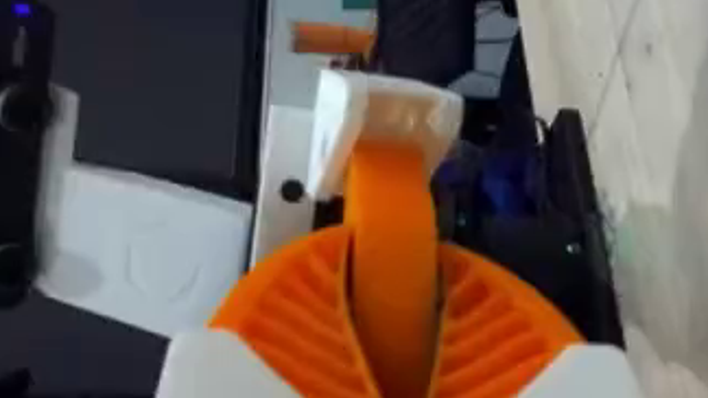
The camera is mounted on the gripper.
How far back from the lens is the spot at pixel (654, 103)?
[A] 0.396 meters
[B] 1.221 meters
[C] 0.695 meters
A
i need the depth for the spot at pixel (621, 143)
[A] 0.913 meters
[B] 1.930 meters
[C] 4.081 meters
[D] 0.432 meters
D
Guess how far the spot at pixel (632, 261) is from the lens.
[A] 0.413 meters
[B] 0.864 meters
A
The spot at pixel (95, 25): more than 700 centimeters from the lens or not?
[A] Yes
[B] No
B
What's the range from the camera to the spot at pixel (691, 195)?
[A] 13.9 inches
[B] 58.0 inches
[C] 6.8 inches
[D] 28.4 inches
A
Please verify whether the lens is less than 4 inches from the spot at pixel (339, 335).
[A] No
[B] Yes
A
